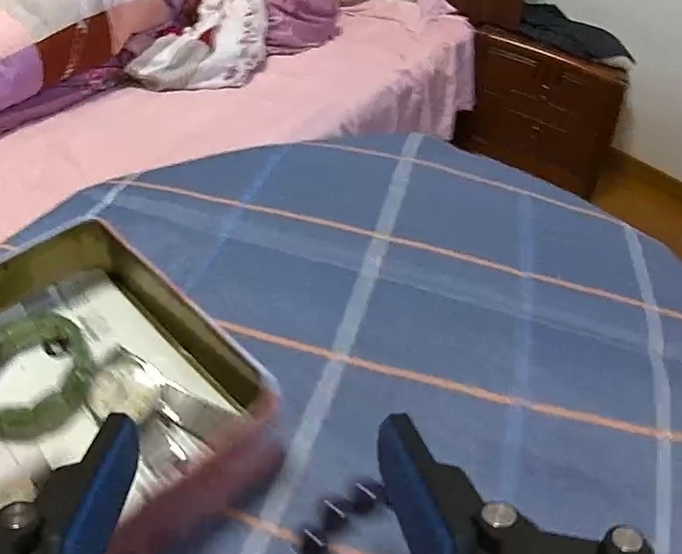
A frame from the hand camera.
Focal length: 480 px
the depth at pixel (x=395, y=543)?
163 millimeters

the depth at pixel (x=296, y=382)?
214 millimeters

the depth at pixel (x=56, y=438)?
171 millimeters

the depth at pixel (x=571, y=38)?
1342 millimeters

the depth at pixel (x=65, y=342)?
208 millimeters

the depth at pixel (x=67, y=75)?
738 millimeters

